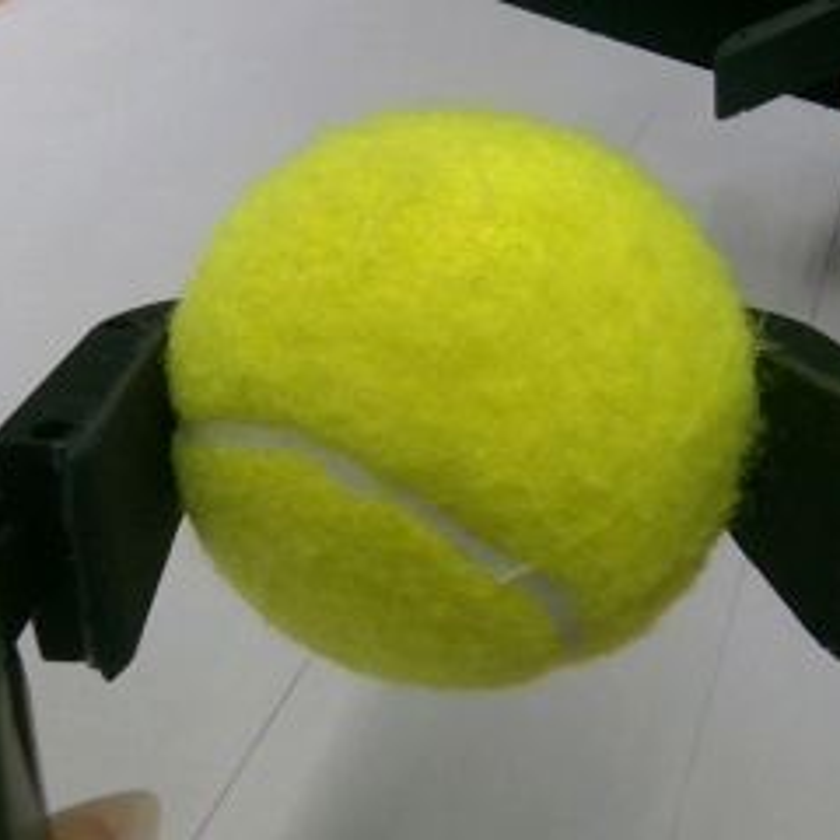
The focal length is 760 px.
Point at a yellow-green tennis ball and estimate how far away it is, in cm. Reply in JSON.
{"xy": [463, 348], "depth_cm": 5.6}
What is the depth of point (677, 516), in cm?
6.1
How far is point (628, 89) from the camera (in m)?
0.38
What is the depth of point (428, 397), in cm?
5.6
